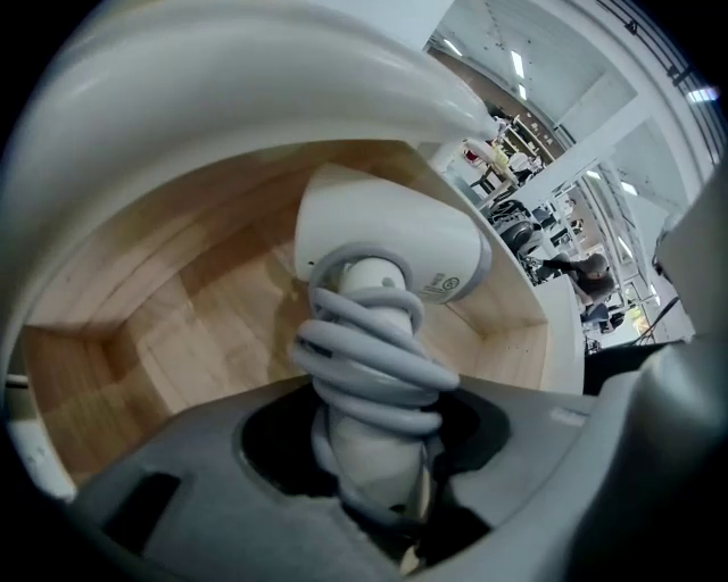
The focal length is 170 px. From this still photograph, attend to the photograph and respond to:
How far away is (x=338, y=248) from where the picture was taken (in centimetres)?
9.7

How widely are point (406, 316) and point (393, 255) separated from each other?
0.120 feet

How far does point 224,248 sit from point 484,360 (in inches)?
10.74

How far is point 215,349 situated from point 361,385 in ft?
0.358

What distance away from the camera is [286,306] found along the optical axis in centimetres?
12.1

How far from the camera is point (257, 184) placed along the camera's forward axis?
0.105m

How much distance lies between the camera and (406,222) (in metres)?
0.100

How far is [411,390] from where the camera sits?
0.062m

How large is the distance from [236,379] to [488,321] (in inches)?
9.54

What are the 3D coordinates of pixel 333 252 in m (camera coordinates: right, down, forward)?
(-0.019, -0.021, 0.097)

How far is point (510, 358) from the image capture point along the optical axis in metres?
0.138

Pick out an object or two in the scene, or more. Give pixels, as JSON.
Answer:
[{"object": "grey cord", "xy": [369, 364]}]

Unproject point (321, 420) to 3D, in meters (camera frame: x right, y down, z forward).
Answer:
(-0.023, 0.065, 0.072)

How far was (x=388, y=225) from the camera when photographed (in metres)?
0.099

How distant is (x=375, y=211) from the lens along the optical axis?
0.098m

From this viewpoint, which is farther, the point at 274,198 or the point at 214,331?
the point at 274,198

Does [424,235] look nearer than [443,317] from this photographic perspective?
Yes

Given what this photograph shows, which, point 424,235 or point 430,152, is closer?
point 424,235
